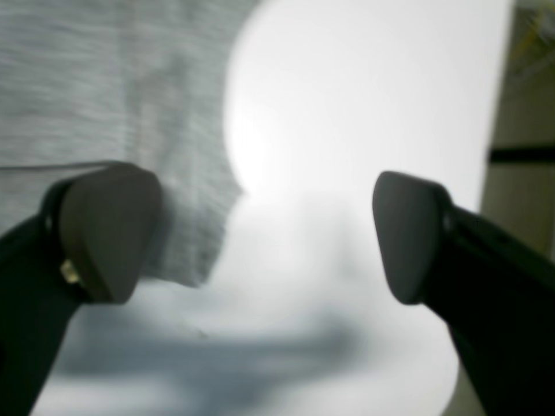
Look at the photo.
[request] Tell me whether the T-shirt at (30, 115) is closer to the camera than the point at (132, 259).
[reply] no
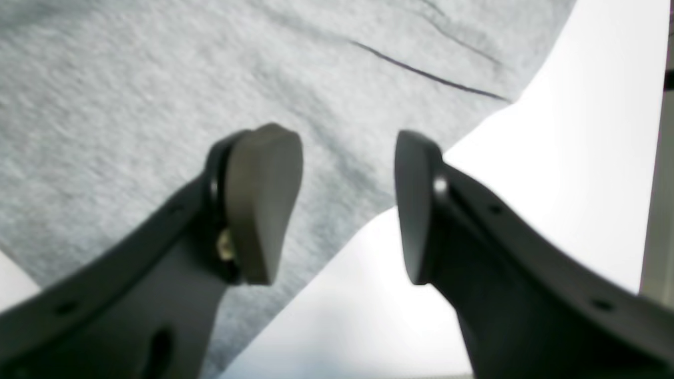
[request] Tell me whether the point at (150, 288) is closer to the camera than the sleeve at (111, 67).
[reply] yes
